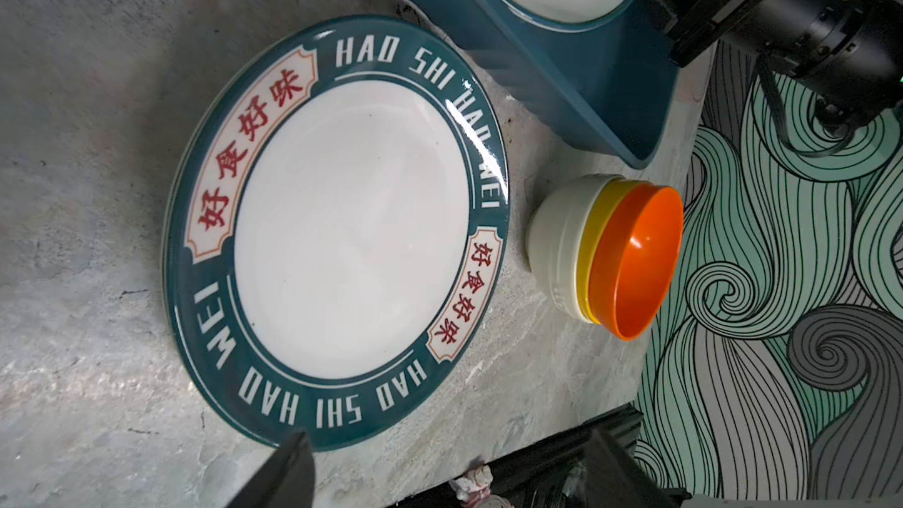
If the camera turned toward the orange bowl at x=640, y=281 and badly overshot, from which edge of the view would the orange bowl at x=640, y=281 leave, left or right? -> Left.
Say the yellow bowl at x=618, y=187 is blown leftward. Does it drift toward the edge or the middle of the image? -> The middle.
